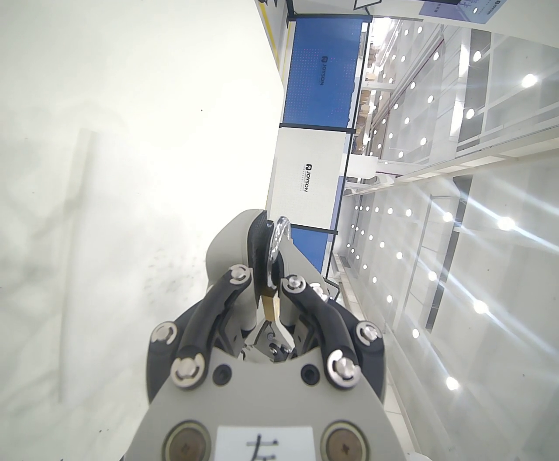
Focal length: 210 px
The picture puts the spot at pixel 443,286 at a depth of 144 inches.
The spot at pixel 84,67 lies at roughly 4 inches from the camera.
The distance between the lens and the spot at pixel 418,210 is 174 inches.
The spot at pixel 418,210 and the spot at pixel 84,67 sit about 213 inches from each other.
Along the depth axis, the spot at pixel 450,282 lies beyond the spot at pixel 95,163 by 131 inches.
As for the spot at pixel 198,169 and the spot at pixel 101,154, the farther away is the spot at pixel 198,169.
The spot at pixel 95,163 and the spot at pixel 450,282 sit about 185 inches from each other.
